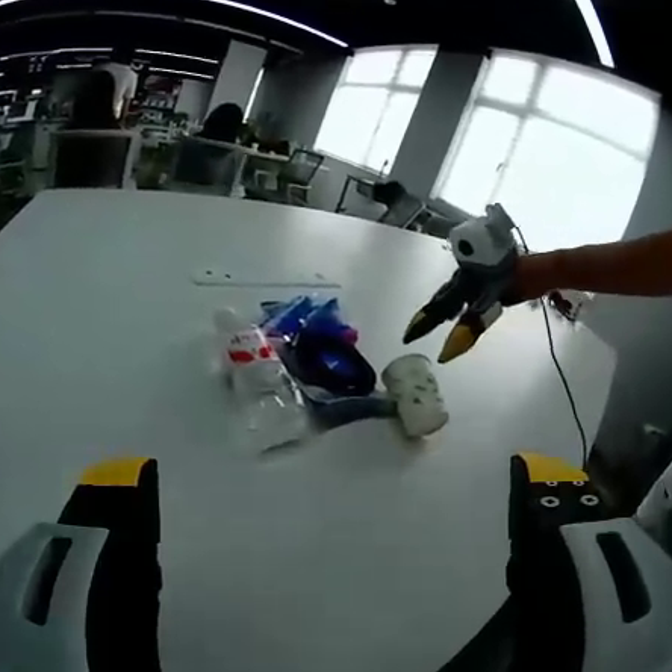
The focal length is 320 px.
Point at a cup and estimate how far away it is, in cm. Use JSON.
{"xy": [416, 392], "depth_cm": 34.4}
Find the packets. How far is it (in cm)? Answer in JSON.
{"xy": [308, 318], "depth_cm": 41.9}
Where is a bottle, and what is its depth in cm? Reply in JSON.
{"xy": [253, 373], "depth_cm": 29.0}
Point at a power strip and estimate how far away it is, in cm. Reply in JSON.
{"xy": [245, 279], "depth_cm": 54.0}
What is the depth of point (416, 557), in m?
0.219
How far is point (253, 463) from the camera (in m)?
0.259
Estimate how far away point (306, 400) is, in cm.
35.0
